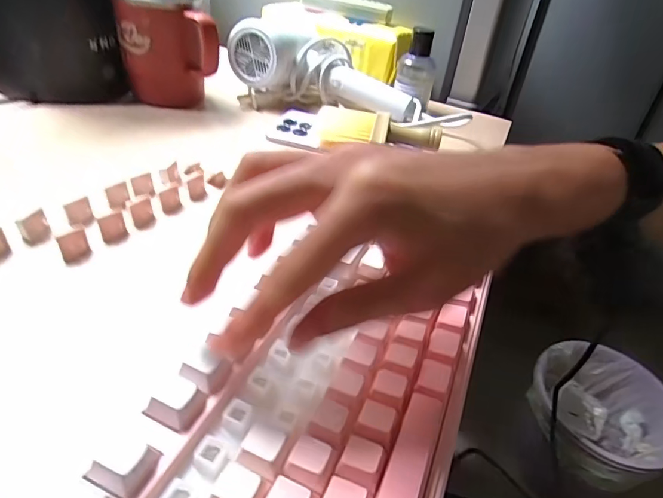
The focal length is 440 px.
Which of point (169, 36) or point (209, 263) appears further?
point (169, 36)

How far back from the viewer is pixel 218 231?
0.178 meters

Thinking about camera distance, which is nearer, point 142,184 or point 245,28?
point 142,184

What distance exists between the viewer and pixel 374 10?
22.91 inches

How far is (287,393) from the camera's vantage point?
0.691 feet

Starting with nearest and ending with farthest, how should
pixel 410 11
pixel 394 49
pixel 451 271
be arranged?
pixel 451 271, pixel 394 49, pixel 410 11

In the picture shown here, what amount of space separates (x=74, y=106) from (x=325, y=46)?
0.942ft

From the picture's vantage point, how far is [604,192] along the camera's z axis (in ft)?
0.690

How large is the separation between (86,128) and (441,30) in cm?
83.4

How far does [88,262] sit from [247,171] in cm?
17.3

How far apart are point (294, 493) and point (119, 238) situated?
0.742ft

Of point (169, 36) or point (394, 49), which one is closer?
point (169, 36)

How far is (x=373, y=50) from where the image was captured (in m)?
0.577

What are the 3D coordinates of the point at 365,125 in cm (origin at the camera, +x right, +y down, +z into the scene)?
(3.9, -14.0, 49.7)

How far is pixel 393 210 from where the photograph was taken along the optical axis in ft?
0.514

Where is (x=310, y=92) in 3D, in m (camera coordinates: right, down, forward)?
(-0.025, -0.195, 0.552)

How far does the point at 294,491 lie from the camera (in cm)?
17.0

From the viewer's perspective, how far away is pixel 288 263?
168mm

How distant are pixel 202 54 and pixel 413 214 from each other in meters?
0.396

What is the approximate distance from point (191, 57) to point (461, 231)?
0.414 meters

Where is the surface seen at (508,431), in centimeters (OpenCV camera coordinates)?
(42.9, 44.2, 105.4)

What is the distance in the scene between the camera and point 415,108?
538 millimetres

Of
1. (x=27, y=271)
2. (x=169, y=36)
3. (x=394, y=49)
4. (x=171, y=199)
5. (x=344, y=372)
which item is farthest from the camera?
(x=394, y=49)
